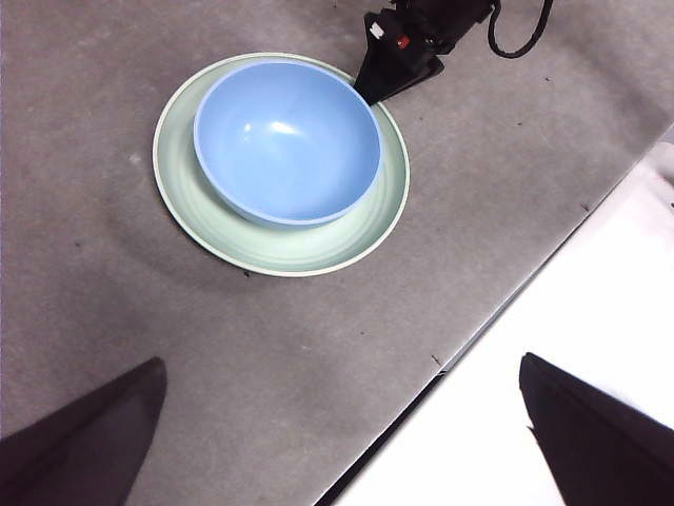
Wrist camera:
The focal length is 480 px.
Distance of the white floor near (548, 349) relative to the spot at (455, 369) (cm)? Approx. 8.2 centimetres
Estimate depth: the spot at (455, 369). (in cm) Approx. 36.2 centimetres
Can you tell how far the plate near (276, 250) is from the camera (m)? Approx. 0.367 metres
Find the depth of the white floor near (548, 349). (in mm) Approx. 383 millimetres
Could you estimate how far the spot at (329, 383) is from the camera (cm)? Approx. 34.1 centimetres
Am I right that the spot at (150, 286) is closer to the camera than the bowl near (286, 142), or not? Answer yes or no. Yes
